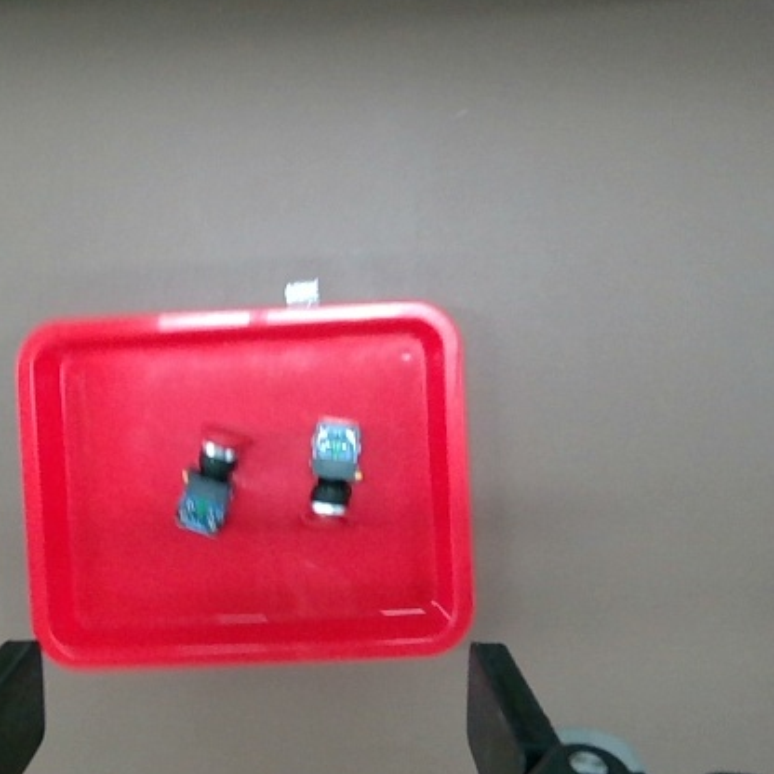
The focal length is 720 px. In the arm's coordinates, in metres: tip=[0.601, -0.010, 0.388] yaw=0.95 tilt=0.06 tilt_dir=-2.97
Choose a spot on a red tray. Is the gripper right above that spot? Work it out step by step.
Red tray: pixel (56, 490)
Where the gripper would land: (311, 445)
Offset right in the picture ~ -0.198 m
Offset up in the picture ~ -0.034 m
Picture right, in the arm's axes = (cos(yaw), sin(yaw)) = (cos(0.95), sin(0.95)) = (0.582, 0.813)
Picture up, in the arm's axes = (-sin(yaw), cos(yaw)) = (-0.813, 0.582)
Move = offset right * picture right + offset up * picture up = -0.198 * (0.582, 0.813) + (-0.034) * (-0.813, 0.582) = (-0.088, -0.181) m
Goal = tip + move = (0.601, -0.010) + (-0.088, -0.181) = (0.513, -0.191) m
Length of the move = sqrt((-0.088)**2 + (-0.181)**2) = 0.201 m
Lined up (within 0.02 m)? 0.201 >= 0.02, so no
